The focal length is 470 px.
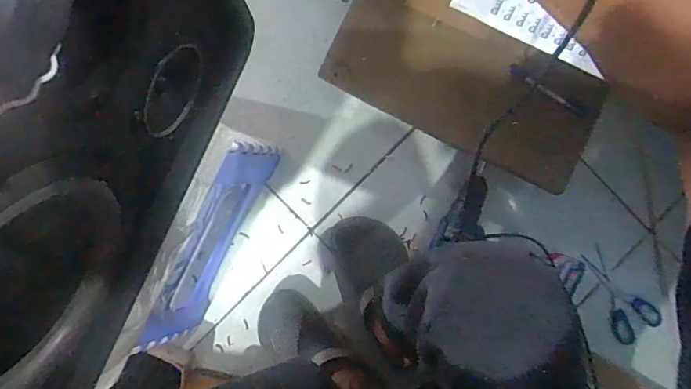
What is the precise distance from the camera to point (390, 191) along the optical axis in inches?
30.23

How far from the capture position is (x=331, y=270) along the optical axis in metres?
0.764

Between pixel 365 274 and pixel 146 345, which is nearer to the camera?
pixel 146 345

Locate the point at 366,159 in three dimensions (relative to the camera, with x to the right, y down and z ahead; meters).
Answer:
(0.034, -0.057, 0.760)

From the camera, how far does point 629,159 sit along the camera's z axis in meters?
0.700

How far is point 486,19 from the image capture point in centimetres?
49.1

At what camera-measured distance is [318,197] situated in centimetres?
76.3

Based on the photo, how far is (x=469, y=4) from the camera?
49.0 cm

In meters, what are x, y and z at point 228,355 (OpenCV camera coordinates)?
(-0.187, 0.257, 0.749)

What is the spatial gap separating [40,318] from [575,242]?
751mm

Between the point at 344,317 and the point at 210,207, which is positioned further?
the point at 344,317

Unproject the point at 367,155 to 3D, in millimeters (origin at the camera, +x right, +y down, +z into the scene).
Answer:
(35, -63, 759)

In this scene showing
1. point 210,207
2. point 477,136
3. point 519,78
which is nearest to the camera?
point 210,207

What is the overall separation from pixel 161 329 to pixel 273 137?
325mm

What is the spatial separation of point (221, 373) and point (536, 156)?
1.951 feet

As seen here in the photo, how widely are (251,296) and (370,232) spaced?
21.7 centimetres

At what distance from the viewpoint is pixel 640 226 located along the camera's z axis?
2.609ft

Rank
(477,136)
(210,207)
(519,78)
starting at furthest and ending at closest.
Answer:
1. (477,136)
2. (519,78)
3. (210,207)

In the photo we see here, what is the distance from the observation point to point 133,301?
426mm

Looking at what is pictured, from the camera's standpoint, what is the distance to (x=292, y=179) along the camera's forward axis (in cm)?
75.6

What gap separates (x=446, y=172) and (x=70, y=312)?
557 millimetres

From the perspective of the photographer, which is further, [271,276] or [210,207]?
[271,276]

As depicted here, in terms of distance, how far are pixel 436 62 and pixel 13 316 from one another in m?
0.609
